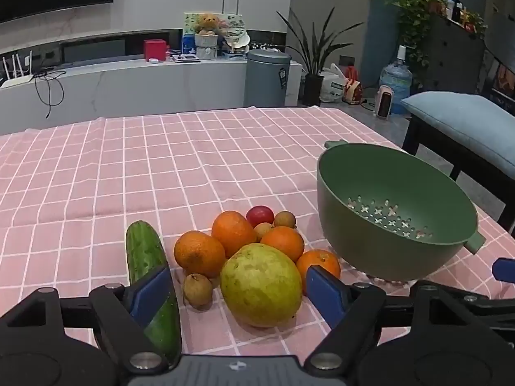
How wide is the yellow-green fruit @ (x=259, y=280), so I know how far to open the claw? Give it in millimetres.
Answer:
62mm
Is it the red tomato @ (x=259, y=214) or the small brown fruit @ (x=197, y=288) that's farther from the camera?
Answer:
the red tomato
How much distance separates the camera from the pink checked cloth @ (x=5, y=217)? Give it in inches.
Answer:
12.6in
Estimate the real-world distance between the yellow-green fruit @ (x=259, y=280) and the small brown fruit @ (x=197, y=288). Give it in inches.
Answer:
2.3in
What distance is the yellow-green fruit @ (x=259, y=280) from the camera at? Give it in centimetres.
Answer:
22.4cm
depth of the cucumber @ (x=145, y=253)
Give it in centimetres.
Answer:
25.8cm
